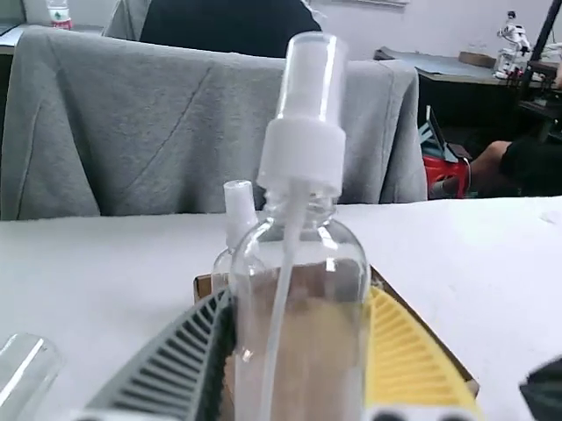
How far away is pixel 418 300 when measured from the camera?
0.378m

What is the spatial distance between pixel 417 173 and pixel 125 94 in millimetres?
397

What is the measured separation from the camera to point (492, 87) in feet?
5.639

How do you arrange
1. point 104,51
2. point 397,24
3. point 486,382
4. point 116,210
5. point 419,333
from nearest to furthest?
point 419,333, point 486,382, point 104,51, point 116,210, point 397,24

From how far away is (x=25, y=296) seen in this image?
342 mm

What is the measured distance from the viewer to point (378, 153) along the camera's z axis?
0.547 metres

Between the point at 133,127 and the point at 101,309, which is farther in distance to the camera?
the point at 133,127

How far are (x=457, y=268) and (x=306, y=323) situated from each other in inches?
14.51

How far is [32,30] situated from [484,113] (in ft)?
6.034

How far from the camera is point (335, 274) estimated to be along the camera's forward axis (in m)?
0.104

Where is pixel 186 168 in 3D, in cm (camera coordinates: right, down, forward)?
(-11.7, -5.3, 48.6)

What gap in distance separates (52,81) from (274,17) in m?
0.421

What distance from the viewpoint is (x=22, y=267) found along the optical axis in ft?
1.219

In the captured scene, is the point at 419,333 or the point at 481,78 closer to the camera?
the point at 419,333

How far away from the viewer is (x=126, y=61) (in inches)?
16.19

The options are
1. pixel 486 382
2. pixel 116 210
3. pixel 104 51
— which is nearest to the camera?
pixel 486 382

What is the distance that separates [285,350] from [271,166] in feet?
0.163

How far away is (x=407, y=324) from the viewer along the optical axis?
0.314 feet

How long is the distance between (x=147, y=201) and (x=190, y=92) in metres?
0.148

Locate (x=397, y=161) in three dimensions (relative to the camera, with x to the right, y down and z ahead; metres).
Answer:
(0.165, -0.071, 0.566)

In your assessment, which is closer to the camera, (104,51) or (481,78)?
(104,51)

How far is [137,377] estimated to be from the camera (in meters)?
0.082

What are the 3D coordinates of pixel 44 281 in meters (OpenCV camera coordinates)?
(-0.215, 0.063, 0.359)
